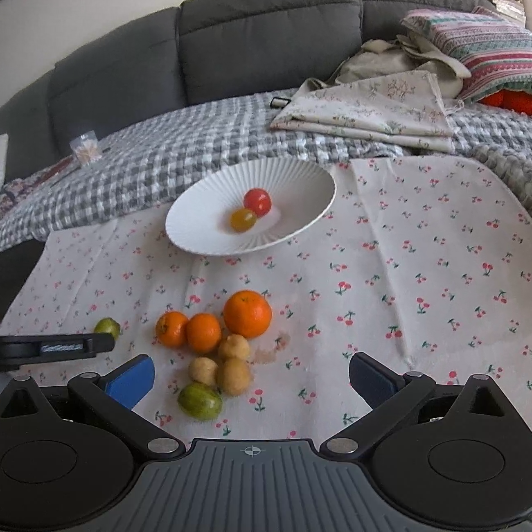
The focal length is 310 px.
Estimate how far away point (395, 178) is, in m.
0.370
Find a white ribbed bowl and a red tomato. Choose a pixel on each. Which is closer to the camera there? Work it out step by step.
White ribbed bowl: at (212, 197), depth ≈ 41.6 cm
Red tomato: at (257, 201), depth ≈ 36.7 cm
Depths: 36.7 < 41.6
Closer: red tomato
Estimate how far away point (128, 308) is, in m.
0.338
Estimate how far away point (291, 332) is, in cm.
26.1
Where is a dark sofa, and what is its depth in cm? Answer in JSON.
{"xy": [253, 44], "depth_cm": 69.4}
